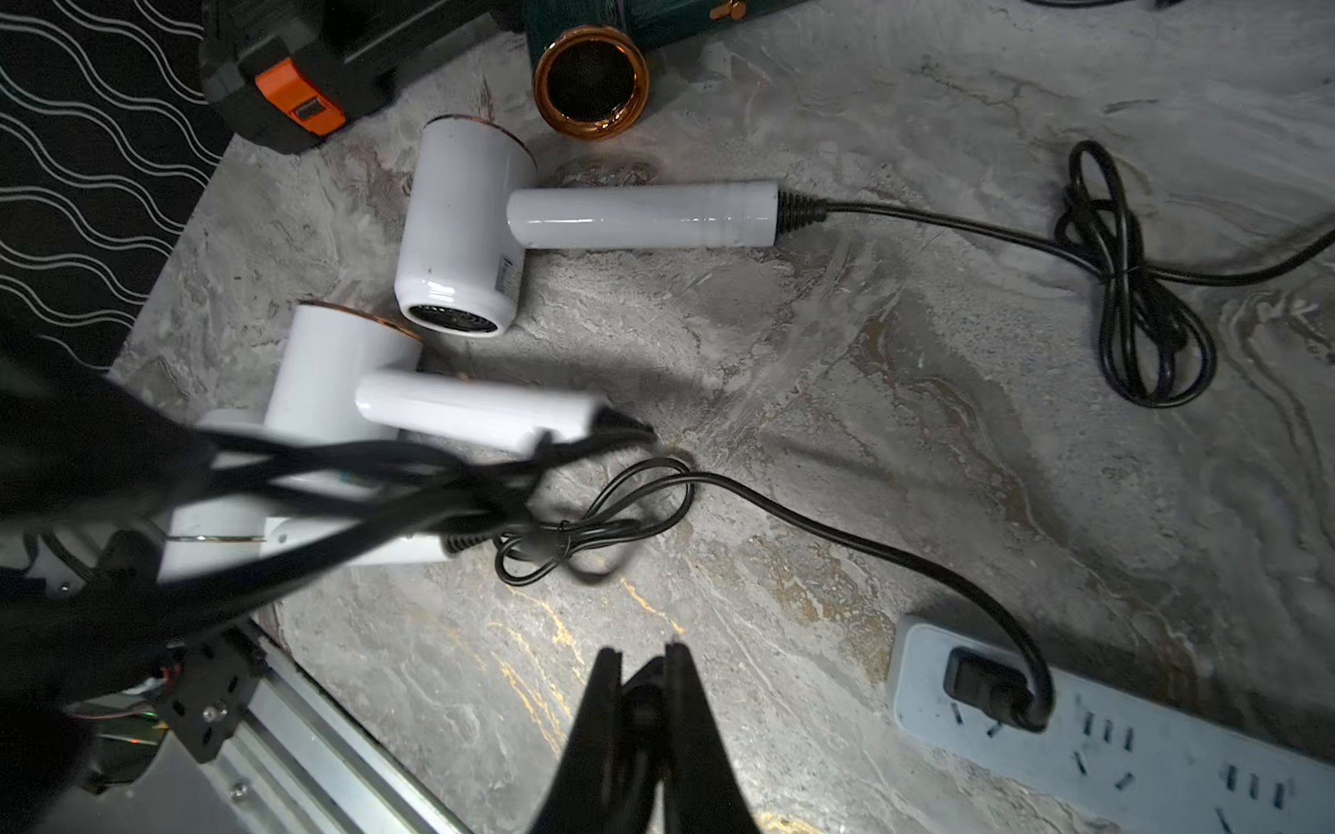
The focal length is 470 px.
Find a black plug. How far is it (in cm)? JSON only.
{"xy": [984, 684], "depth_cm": 18.2}
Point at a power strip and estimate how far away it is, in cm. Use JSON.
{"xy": [1133, 759], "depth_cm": 17.8}
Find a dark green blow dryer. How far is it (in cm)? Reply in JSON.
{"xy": [591, 39], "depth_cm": 27.8}
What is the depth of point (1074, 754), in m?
0.183
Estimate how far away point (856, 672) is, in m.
0.232
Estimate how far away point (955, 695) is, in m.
0.193
